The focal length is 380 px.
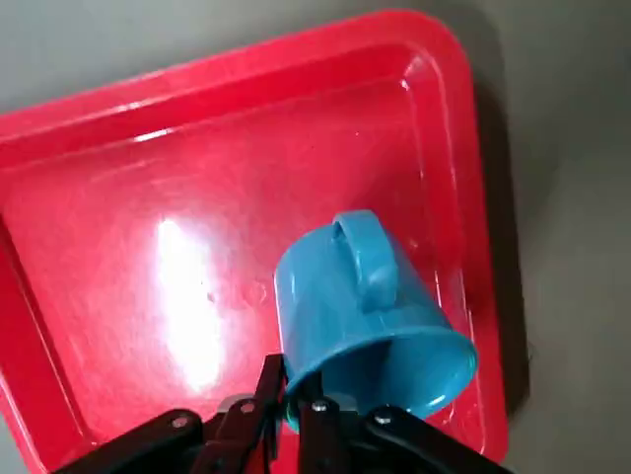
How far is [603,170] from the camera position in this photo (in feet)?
0.656

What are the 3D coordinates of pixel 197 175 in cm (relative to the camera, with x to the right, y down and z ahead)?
(-7.2, -3.8, 23.1)

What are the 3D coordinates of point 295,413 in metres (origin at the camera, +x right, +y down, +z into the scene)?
(-0.007, 0.059, 0.128)

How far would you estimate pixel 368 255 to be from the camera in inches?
4.84

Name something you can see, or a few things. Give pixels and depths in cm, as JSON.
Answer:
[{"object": "blue cup", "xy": [369, 305], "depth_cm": 12.3}]

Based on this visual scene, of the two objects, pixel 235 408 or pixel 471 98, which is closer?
pixel 235 408

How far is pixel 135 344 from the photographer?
0.886 ft

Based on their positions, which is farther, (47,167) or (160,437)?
(47,167)

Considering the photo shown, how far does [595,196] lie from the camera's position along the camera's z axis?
20.4 centimetres

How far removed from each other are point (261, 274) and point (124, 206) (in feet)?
0.322

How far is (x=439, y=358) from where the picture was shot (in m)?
0.155

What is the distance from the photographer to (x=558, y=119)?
7.76 inches

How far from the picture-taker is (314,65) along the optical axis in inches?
7.22

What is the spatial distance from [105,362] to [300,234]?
17.9 centimetres

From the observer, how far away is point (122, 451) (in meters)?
0.090

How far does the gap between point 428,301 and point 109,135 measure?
0.202m

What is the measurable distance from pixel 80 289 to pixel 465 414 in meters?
0.268

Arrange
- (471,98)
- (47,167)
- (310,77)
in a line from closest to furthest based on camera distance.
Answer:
1. (471,98)
2. (310,77)
3. (47,167)
